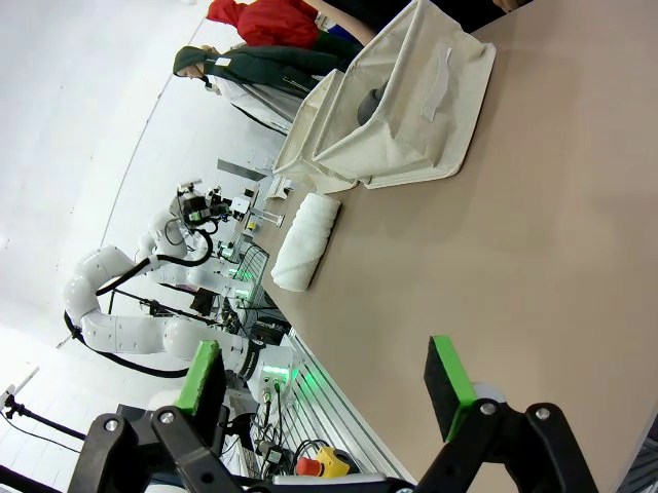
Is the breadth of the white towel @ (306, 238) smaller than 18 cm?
Yes
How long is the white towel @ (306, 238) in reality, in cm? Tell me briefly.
At its longest, the white towel @ (306, 238) measures roughly 21.0 cm.
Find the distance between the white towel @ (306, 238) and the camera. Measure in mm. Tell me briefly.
The camera is separated from the white towel @ (306, 238) by 748 mm.
